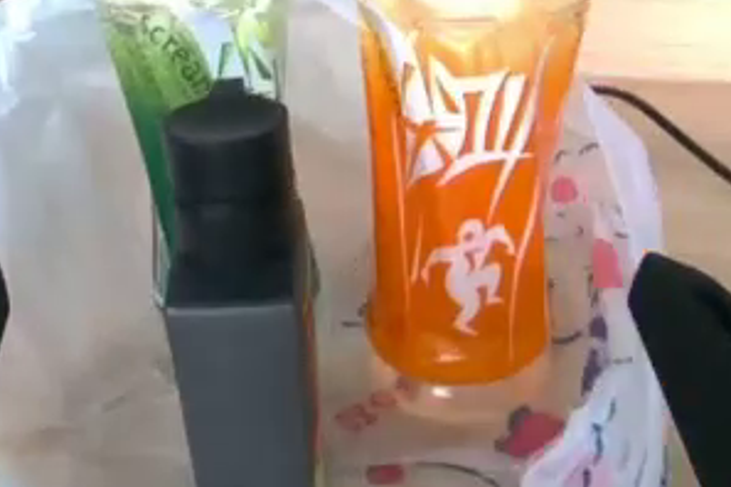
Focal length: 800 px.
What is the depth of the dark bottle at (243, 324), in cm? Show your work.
True size ~ 3.3 cm
Edges: (169, 328), (311, 322)
Size in the image = sqrt((311 - 169)**2 + (328 - 322)**2) = 142 px
Depth = focal length * true size / size in the image = 800 * 3.3 / 142 = 18.6 cm
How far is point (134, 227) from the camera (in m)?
0.320
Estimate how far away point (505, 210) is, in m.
0.243
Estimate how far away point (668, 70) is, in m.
0.520
